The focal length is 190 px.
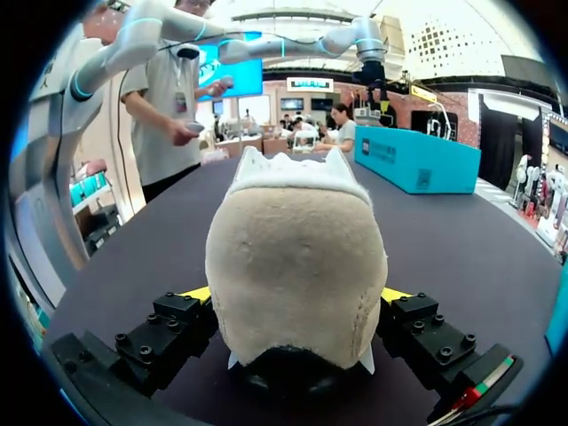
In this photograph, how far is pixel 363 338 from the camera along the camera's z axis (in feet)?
0.19

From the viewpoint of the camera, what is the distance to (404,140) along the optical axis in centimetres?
34.9

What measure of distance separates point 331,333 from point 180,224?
12.06 inches

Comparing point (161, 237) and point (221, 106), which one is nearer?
point (161, 237)

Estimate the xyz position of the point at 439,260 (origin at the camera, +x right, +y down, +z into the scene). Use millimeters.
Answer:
(174, 51, 173)

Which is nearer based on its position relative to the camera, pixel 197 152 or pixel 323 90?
pixel 197 152

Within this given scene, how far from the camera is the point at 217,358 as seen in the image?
9.8 centimetres

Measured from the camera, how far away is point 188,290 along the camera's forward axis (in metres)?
0.15

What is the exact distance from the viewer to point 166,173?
2.181 ft

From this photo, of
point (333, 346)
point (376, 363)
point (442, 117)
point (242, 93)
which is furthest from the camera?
point (442, 117)

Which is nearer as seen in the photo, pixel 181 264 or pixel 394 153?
pixel 181 264

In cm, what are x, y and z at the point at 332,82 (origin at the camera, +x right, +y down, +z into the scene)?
(128.8, -482.8, 531.7)

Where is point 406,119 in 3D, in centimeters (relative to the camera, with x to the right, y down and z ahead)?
(375.2, -338.3, 493.7)

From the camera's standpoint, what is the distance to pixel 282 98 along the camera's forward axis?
214.79 inches

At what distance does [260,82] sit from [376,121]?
400.2cm

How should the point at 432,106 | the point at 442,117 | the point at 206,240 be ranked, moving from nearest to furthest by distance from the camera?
the point at 206,240 < the point at 442,117 < the point at 432,106

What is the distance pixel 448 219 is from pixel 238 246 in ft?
1.17

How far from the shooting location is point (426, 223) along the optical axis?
0.826 feet

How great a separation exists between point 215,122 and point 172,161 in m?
4.04

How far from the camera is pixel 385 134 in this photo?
1.386ft

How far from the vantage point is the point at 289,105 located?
5.55 meters

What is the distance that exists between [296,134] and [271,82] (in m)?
3.49

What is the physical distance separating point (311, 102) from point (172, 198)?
6.56m
